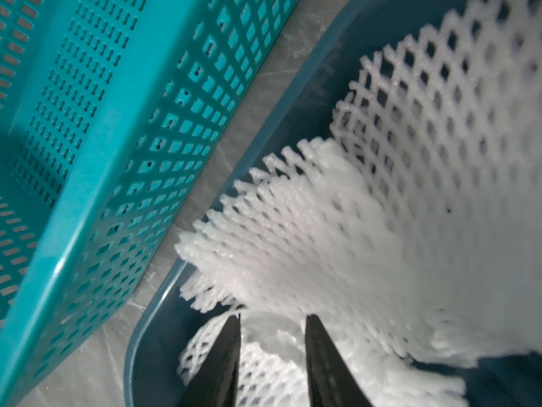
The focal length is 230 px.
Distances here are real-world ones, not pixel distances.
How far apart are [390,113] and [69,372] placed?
324mm

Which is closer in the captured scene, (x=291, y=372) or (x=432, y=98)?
(x=432, y=98)

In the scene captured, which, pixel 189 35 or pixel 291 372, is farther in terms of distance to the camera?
pixel 291 372

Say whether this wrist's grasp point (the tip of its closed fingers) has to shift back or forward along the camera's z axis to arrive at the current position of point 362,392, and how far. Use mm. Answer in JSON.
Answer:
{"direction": "back", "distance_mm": 35}

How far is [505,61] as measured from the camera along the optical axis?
67mm

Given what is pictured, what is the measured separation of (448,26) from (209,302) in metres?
0.138

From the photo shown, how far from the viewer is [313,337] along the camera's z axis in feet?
0.267

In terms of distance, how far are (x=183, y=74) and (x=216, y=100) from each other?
0.039 meters

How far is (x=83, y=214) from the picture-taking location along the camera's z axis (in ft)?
0.226

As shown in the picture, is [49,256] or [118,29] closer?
[49,256]

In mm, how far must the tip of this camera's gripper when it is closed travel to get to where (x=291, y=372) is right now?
32

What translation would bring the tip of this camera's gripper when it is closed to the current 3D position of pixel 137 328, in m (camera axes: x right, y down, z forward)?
(-0.064, 0.008, 0.014)

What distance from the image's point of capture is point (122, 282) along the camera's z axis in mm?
152

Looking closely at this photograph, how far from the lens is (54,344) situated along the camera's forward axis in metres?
0.110

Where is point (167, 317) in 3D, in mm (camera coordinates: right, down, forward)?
(-52, 53, 114)

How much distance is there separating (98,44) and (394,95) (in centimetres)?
24.4

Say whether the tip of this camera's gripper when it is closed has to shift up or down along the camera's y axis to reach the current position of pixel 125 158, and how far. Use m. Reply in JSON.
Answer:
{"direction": "up", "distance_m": 0.062}

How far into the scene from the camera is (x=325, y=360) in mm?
71

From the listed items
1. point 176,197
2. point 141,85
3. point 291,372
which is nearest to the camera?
point 141,85

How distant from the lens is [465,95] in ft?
0.241

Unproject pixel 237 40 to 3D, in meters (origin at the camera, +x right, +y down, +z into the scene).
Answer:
(-0.015, -0.070, 0.103)

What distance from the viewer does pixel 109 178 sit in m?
0.068

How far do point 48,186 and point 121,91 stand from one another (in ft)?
0.726

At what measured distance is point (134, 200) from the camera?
0.102 m

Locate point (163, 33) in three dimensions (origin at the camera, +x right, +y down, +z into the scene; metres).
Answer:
(-0.030, -0.044, 0.062)

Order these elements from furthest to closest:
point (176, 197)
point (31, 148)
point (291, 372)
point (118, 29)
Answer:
point (31, 148)
point (118, 29)
point (176, 197)
point (291, 372)

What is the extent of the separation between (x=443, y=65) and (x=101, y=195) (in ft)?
0.390
